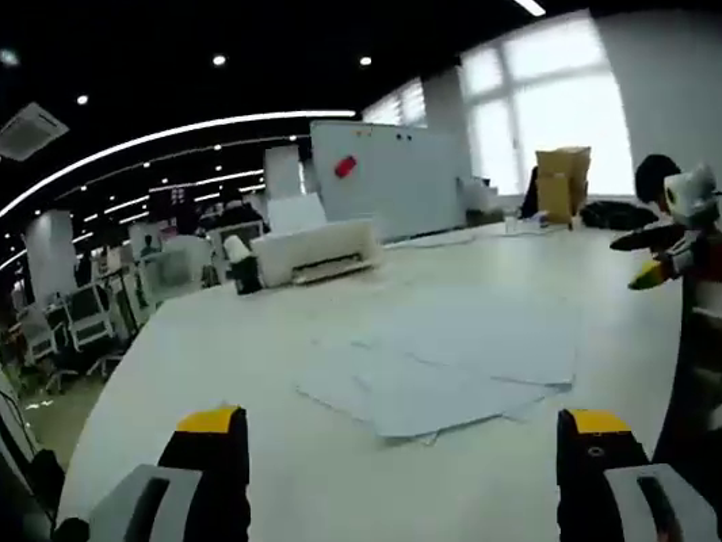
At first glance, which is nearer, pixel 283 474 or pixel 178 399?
pixel 283 474

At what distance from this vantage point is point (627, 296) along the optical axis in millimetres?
344

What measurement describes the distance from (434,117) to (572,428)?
3.648 m

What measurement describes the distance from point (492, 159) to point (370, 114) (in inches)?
101.18

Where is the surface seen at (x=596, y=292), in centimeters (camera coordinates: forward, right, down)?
(39.6, 43.3, 3.6)

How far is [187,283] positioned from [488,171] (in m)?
2.955

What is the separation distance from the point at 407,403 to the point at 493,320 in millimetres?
213

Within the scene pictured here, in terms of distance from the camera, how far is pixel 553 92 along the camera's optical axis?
5.560ft

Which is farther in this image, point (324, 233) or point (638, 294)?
point (324, 233)

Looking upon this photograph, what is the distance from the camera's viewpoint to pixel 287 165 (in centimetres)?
480.4

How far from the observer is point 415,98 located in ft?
10.682

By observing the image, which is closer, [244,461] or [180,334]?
[244,461]

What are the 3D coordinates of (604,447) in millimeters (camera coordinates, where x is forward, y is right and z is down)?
(53, 77, 58)

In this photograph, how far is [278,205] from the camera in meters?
1.087

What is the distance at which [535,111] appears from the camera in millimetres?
1921

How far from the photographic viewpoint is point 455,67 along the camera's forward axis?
2537 mm

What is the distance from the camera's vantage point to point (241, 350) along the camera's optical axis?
0.432m
